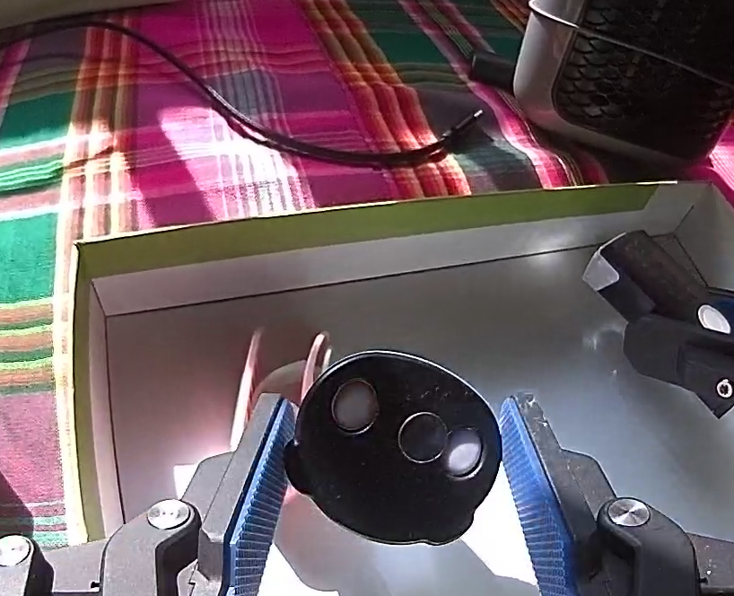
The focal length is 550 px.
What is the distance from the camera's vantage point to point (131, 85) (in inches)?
8.86

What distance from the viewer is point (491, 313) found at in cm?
18.5

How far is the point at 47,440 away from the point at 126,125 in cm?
13.5

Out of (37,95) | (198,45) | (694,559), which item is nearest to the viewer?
(694,559)

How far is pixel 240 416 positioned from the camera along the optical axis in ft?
0.48

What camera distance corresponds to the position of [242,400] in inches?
5.92

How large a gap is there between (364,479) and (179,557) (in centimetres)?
4.6

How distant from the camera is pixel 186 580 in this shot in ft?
0.24

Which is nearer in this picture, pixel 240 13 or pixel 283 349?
pixel 283 349

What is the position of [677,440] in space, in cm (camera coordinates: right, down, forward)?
(10.7, 5.1, 16.7)

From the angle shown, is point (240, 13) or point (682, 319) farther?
point (240, 13)

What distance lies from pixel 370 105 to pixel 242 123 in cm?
6.1

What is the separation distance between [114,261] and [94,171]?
0.07 m

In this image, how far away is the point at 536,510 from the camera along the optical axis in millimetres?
87

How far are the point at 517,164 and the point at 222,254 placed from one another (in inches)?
5.53

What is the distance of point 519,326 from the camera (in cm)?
18.3

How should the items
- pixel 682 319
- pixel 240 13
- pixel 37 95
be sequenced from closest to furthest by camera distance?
1. pixel 682 319
2. pixel 37 95
3. pixel 240 13

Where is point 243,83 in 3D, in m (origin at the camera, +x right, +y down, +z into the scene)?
(-0.058, -0.098, 0.236)

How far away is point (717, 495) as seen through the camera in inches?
6.14

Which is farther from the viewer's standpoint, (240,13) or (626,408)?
(240,13)

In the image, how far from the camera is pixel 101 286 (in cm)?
14.7

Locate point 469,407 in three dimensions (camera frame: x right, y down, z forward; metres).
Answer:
(0.022, 0.024, 0.116)

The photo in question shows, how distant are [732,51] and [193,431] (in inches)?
10.34
